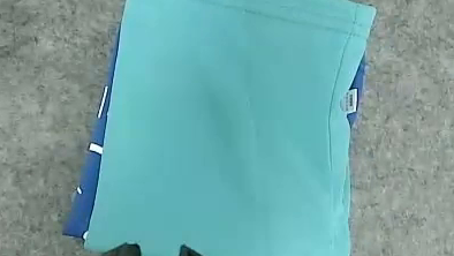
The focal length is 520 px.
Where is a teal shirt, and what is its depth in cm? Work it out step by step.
Position in the image: (239, 129)
Endpoints: (102, 94), (348, 158)
Apparent size = sqrt((348 - 102)^2 + (158 - 94)^2) = 254 px
Actual size ≈ 14.3 cm
Depth = focal length * actual size / apparent size = 520 * 14.3 / 254 = 29.3 cm
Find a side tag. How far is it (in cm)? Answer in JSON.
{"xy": [348, 103], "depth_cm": 29.8}
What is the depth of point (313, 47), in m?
0.293
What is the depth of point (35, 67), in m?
0.307
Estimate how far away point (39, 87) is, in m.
0.307
